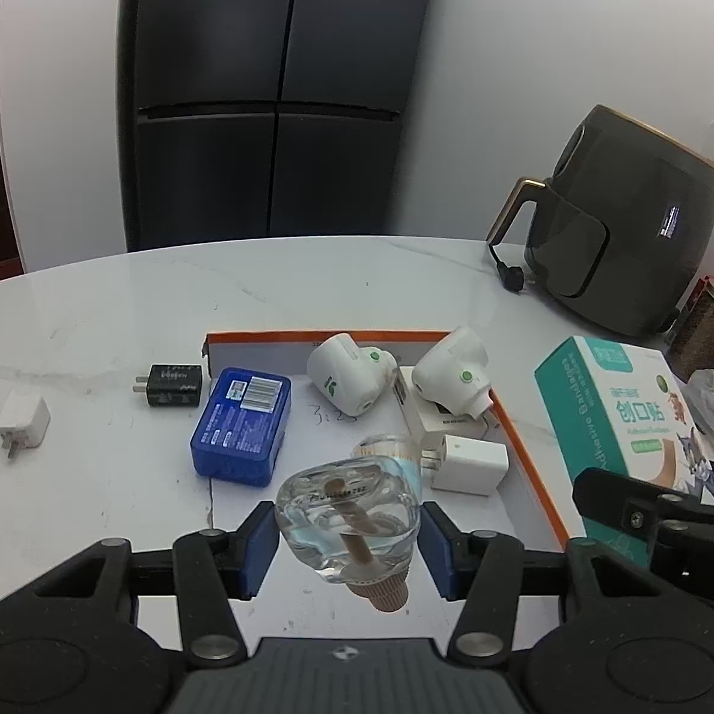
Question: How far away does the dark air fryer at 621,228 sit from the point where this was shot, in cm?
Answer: Close to 45.5 centimetres.

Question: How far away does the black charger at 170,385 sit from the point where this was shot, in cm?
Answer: Close to 34.9 centimetres.

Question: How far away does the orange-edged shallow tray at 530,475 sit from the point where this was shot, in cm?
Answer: Close to 30.9 centimetres.

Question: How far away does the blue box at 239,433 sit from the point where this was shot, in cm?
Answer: Close to 30.7 centimetres.

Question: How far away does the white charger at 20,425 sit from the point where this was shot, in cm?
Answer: Close to 28.7 centimetres.

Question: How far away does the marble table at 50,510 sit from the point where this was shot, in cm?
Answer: Close to 27.3 centimetres.

